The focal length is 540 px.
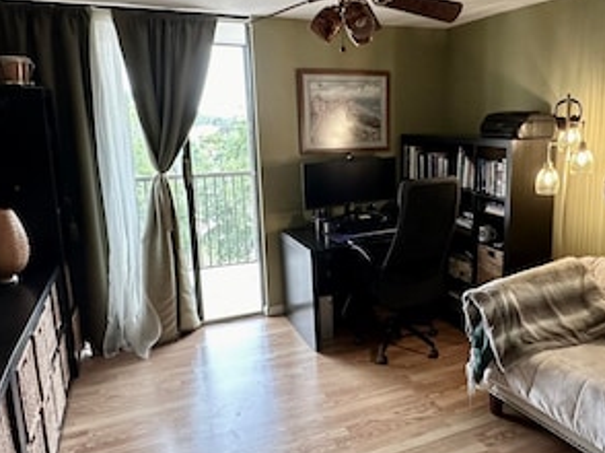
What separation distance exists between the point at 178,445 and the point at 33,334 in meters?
0.83

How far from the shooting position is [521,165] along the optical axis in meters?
3.13

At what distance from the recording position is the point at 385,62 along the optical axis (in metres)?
4.15

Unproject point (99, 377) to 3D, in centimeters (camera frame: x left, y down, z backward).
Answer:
(117, 91, -352)

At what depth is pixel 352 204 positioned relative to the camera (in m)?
4.15

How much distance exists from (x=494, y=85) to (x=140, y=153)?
2521 millimetres

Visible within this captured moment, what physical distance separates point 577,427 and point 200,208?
9.65 ft

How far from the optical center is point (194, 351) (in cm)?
379

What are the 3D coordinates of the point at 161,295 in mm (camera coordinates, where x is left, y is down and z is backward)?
(906, 462, -3874)

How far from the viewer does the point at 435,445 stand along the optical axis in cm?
251

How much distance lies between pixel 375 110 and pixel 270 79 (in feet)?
2.78

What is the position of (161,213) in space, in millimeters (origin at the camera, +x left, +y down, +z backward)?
(893, -95, -3805)

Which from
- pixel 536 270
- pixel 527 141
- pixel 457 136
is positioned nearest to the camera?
pixel 536 270

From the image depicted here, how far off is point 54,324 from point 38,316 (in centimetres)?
53

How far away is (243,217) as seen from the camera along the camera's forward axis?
4272 millimetres

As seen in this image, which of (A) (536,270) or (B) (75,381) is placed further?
(B) (75,381)

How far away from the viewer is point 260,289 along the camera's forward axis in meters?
4.34

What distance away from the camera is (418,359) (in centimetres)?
343

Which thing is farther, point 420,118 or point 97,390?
point 420,118

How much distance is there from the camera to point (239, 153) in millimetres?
4109

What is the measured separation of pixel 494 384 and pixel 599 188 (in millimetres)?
1308

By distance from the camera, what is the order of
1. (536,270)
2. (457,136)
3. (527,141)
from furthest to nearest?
(457,136) > (527,141) > (536,270)

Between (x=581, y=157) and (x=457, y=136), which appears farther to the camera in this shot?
(x=457, y=136)
